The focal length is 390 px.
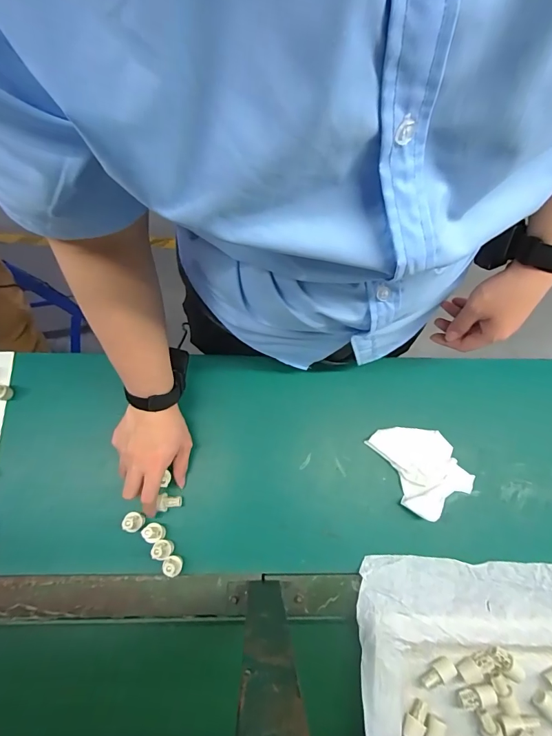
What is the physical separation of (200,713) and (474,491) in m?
0.445

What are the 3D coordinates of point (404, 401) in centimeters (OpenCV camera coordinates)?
(19.4, 5.0, 58.3)

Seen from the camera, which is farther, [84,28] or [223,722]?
[223,722]

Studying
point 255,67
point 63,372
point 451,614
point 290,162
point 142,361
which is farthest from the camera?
point 63,372

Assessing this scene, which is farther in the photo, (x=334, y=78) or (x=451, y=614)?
(x=451, y=614)

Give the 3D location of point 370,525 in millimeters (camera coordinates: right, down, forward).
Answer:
(131, 218, 535)

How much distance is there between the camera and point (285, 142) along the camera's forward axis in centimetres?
17.6

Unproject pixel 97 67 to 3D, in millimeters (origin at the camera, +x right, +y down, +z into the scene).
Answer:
(-67, -113, 146)

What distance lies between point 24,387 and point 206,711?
485mm

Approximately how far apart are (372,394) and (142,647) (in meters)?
0.452

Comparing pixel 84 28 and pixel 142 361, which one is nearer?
pixel 84 28

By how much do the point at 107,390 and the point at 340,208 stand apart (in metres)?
0.491

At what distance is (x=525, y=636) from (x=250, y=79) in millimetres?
638

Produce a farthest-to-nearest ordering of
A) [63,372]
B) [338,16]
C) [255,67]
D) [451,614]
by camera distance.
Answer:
[63,372]
[451,614]
[255,67]
[338,16]

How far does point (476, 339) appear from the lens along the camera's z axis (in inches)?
18.08

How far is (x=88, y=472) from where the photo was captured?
22.25 inches

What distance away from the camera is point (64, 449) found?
556mm

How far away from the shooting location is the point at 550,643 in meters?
0.479

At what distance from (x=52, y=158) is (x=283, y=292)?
7.32 inches

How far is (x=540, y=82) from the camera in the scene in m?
0.172

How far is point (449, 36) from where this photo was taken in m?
0.153

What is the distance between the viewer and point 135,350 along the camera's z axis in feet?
1.374

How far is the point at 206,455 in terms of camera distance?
22.05 inches
